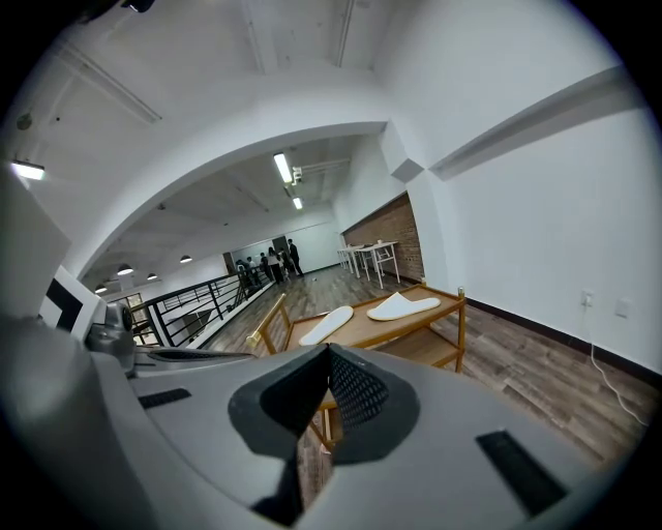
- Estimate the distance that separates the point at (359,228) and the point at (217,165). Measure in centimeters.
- About 369.5cm, straight-line.
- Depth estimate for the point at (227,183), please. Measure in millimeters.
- 3037mm.
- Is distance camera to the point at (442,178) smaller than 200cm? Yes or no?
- yes
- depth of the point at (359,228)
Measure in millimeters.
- It's roughly 4343mm from the lens.
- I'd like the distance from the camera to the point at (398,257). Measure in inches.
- About 107.5in from the camera.
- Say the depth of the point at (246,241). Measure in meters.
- It's 4.941m away.
